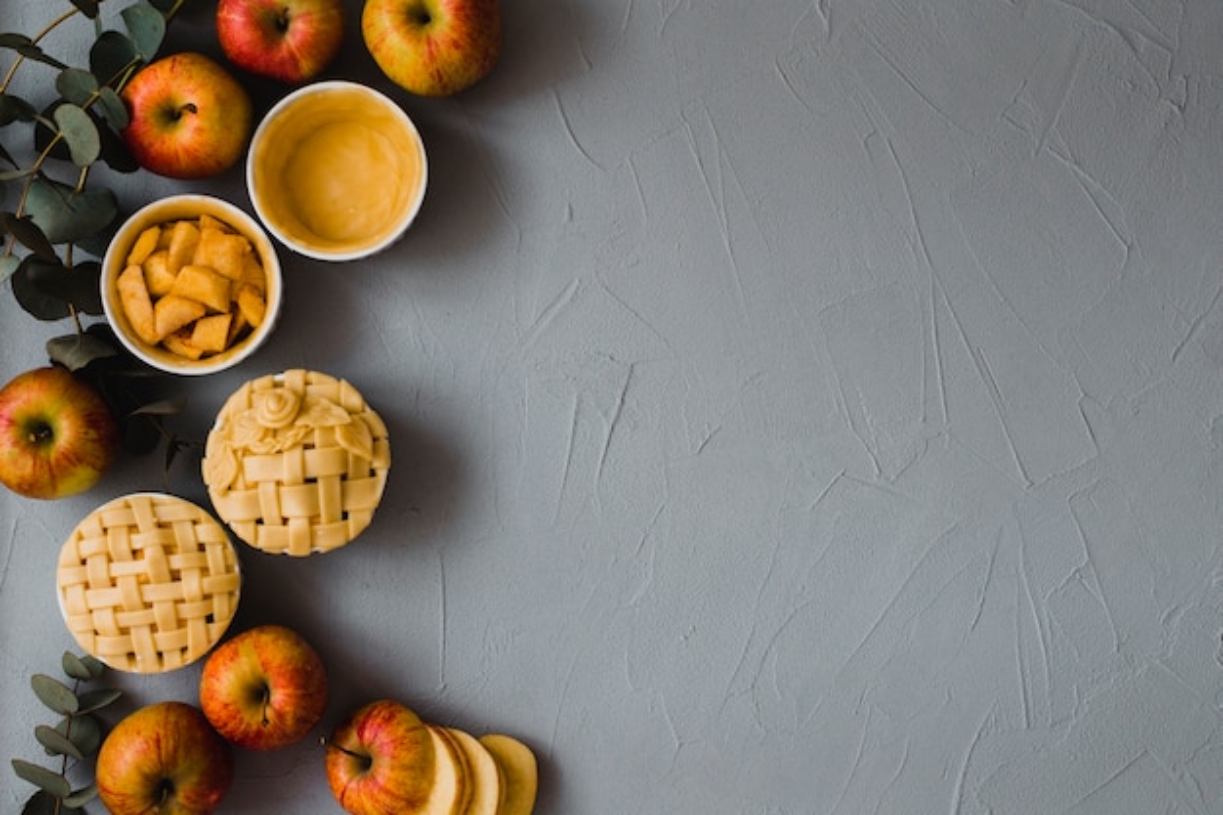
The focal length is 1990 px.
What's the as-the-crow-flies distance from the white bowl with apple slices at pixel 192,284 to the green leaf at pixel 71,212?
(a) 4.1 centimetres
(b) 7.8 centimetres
b
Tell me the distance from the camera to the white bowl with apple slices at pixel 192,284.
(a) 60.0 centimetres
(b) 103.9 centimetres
b
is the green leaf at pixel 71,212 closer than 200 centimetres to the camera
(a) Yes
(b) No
a
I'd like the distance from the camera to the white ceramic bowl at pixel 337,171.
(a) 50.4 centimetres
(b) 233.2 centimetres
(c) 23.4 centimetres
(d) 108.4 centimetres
d
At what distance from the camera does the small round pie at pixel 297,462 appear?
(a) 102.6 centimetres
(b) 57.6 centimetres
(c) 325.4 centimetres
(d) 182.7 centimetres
a
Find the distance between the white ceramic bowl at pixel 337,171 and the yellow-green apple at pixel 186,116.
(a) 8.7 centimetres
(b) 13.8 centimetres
a
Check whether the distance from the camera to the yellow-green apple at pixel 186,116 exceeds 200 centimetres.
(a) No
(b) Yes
a
